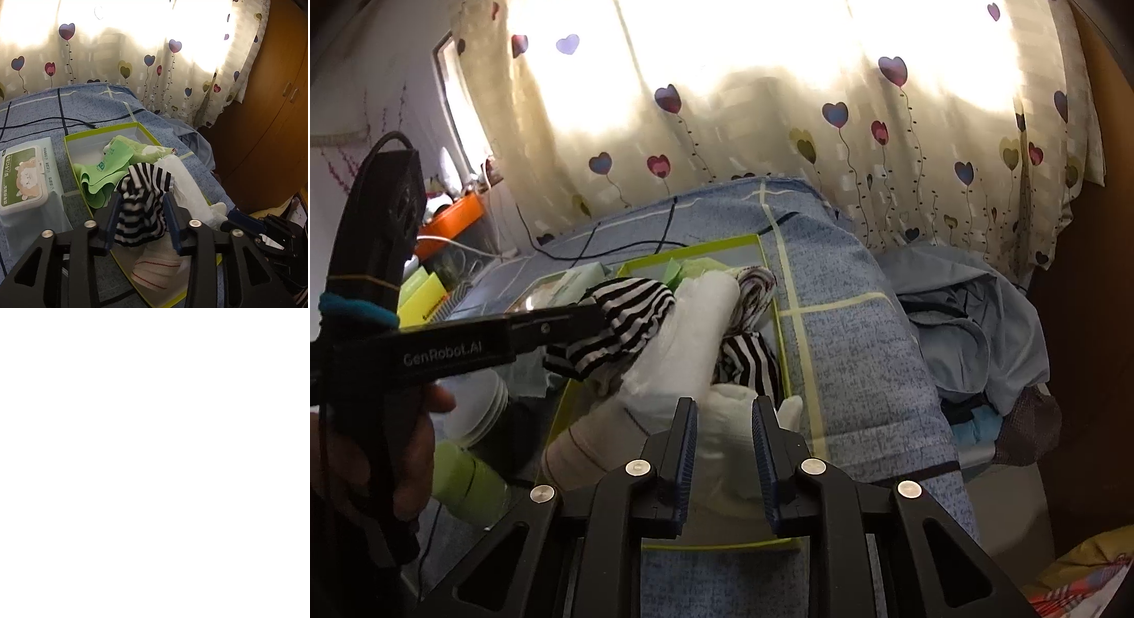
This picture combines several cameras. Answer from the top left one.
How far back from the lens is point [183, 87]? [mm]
651
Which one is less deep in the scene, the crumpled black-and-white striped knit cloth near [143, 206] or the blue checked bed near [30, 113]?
crumpled black-and-white striped knit cloth
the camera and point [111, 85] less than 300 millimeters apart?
nope
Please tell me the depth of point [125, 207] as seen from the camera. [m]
0.115
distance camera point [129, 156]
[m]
0.196
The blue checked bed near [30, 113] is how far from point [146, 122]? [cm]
30.6
